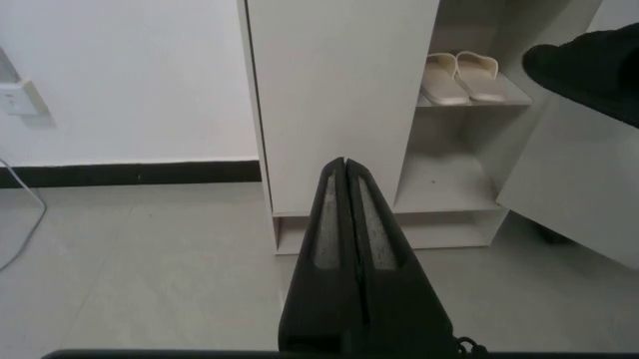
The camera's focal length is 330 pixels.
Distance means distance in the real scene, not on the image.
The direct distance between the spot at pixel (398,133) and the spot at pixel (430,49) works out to 34.5 cm.
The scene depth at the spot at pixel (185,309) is 75.4 cm.
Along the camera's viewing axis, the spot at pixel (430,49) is 82.6 cm out.
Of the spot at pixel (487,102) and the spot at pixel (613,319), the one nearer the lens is the spot at pixel (487,102).
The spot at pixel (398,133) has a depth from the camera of 62.1 cm.
